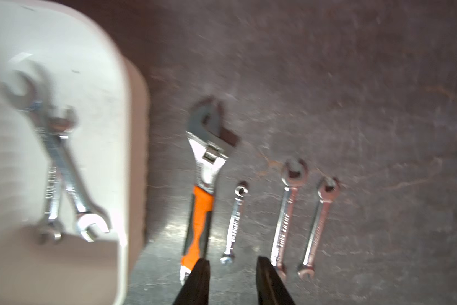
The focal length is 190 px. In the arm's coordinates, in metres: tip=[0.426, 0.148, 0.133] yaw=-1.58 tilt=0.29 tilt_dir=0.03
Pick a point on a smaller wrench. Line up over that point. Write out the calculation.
Smaller wrench: at (241, 189)
Where the gripper would land: (232, 193)
Gap right in the picture ≈ 0.010 m
Gap up in the picture ≈ 0.004 m
Picture right, in the arm's axes = (cos(yaw), sin(yaw)) = (cos(-1.58), sin(-1.58)) = (-0.009, -1.000)
Picture up, in the arm's axes = (-sin(yaw), cos(yaw)) = (1.000, -0.009)
Move = gap right · picture right + gap up · picture up = 0.010 · (-0.009, -1.000) + 0.004 · (1.000, -0.009) = (0.004, -0.010) m
Target = tip + move = (0.426, 0.148) + (0.004, -0.010) = (0.430, 0.138) m
Distance to move = √(0.004² + (-0.010)²) = 0.011 m
Lined up before moving (within 0.02 m)? 0.011 < 0.02, so yes
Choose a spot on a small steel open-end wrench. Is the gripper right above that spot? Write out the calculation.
Small steel open-end wrench: at (330, 188)
Where the gripper would land: (232, 193)
Gap right in the picture ≈ 0.110 m
Gap up in the picture ≈ 0.005 m
Picture right, in the arm's axes = (cos(yaw), sin(yaw)) = (cos(-1.58), sin(-1.58)) = (-0.009, -1.000)
Picture up, in the arm's axes = (-sin(yaw), cos(yaw)) = (1.000, -0.009)
Move = gap right · picture right + gap up · picture up = 0.110 · (-0.009, -1.000) + 0.005 · (1.000, -0.009) = (0.004, -0.110) m
Target = tip + move = (0.426, 0.148) + (0.004, -0.110) = (0.430, 0.038) m
Distance to move = √(0.004² + (-0.110)²) = 0.110 m
Lined up (within 0.02 m)? 0.110 ≥ 0.02, so no
